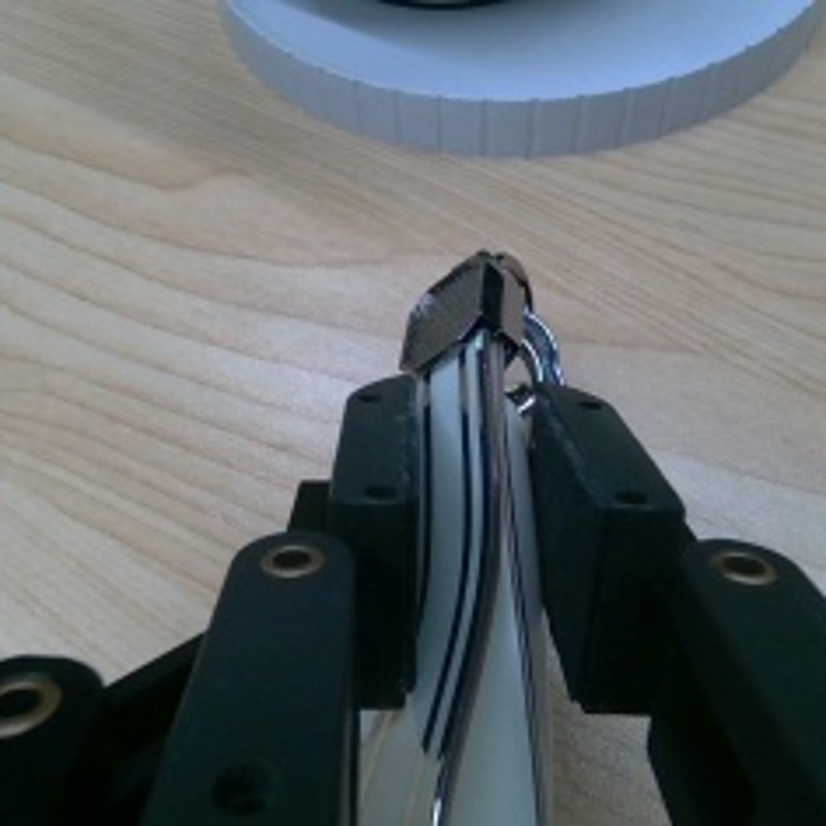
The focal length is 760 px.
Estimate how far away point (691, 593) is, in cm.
6.9
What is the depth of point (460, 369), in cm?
10.7
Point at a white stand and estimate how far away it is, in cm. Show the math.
Pixel: (519, 78)
Edge pixels: (260, 78), (771, 78)
Span in pixels = 771 − 260 = 511 px
Real span ≈ 12.2 cm
Depth = focal length × real span / span in pixels = 760 × 12.2 / 511 = 18.1 cm
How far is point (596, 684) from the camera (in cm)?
8.2
